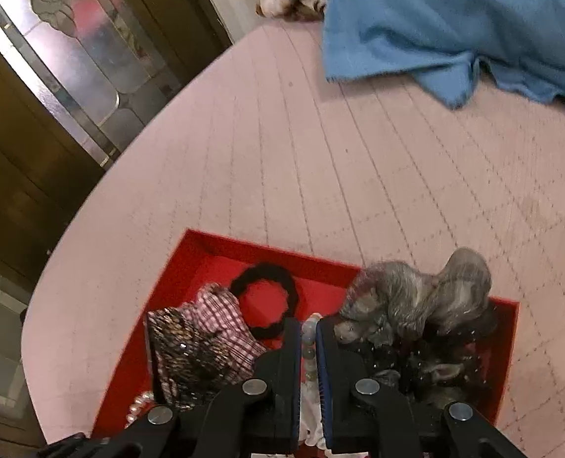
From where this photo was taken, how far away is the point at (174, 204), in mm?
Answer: 317 mm
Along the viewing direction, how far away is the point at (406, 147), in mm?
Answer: 249 mm
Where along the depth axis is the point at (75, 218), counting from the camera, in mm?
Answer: 421 mm
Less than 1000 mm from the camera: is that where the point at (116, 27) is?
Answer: yep
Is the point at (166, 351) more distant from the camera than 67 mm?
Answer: yep
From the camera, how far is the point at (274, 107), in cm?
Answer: 35.2 cm
